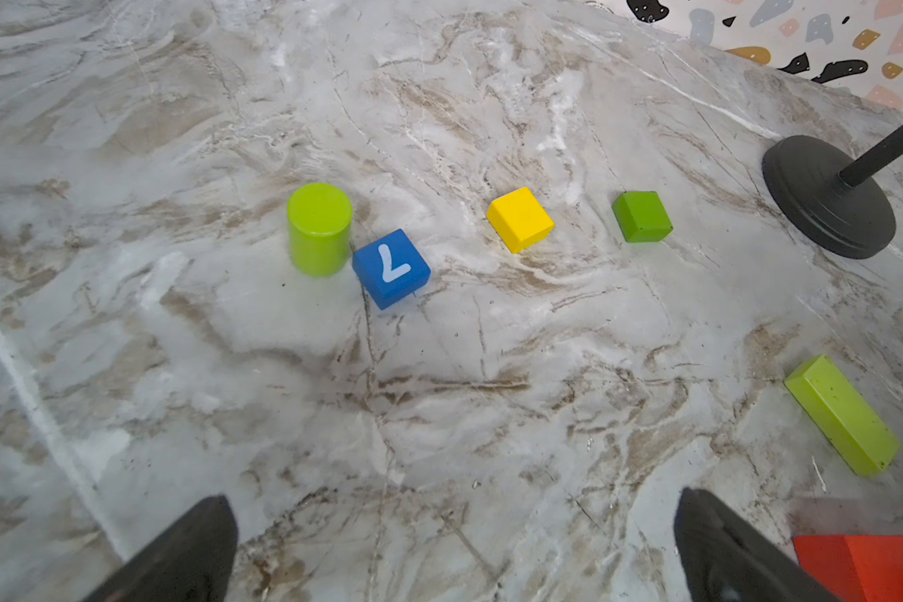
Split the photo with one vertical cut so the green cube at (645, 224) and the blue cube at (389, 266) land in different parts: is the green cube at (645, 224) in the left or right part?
Right
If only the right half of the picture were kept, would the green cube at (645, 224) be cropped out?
No
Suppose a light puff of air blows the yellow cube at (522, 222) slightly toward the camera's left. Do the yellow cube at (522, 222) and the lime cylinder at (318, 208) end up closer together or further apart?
Closer together
